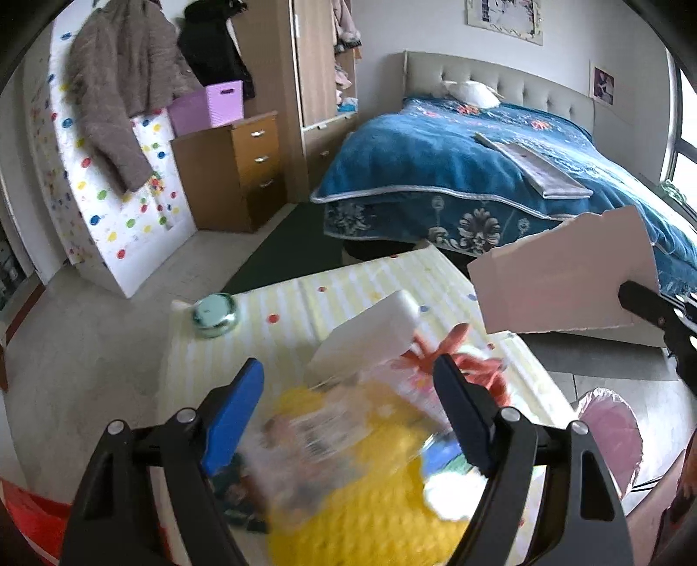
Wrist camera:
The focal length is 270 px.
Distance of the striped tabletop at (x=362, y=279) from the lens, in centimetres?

About 39.2 centimetres.

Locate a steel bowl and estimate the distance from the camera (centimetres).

I can't see the steel bowl here.

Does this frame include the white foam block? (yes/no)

Yes.

